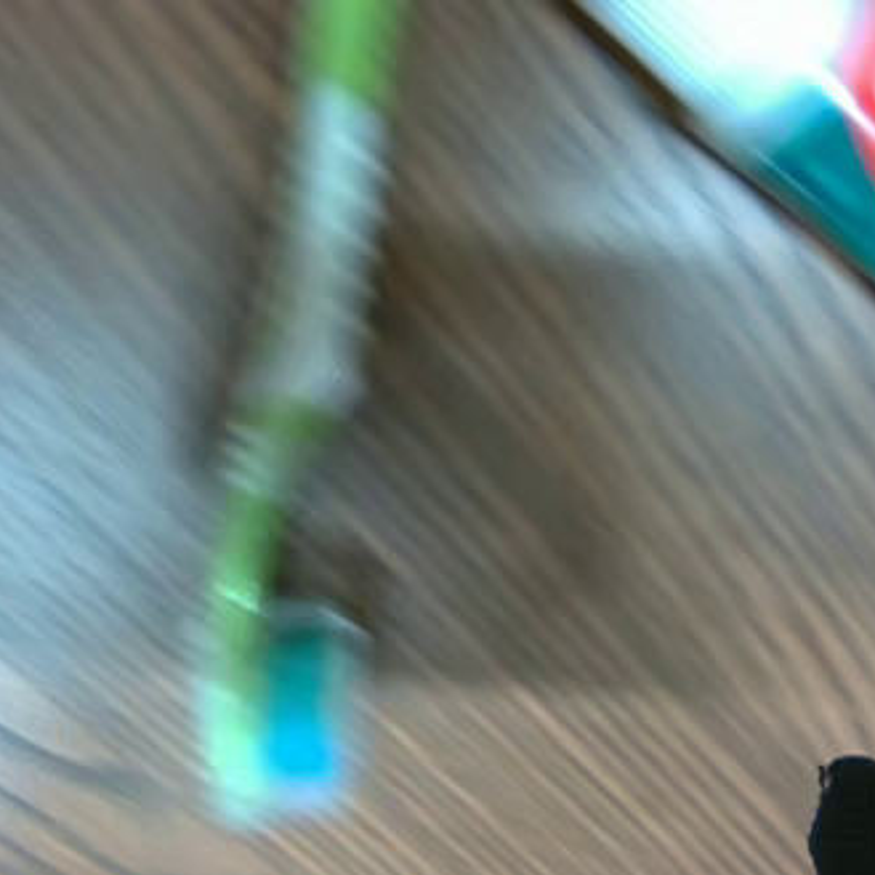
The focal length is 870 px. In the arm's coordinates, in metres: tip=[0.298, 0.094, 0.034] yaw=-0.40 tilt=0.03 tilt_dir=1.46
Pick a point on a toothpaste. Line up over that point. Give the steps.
Toothpaste: at (841, 105)
Where the gripper would land: (398, 566)
Error right in the picture ≈ 0.047 m
Error up in the picture ≈ 0.070 m
Picture right, in the arm's axes = (cos(yaw), sin(yaw)) = (cos(-0.40), sin(-0.40)) = (0.921, -0.389)
Picture up, in the arm's axes = (-sin(yaw), cos(yaw)) = (0.389, 0.921)
Move = error right × picture right + error up × picture up = 0.047 × (0.921, -0.389) + 0.070 × (0.389, 0.921) = (0.071, 0.046) m
New position = tip + move = (0.298, 0.094) + (0.071, 0.046) = (0.369, 0.140) m
Length of the move = √(0.071² + 0.046²) = 0.085 m
Lined up already (within 0.02 m)? 0.085 ≥ 0.02, so no
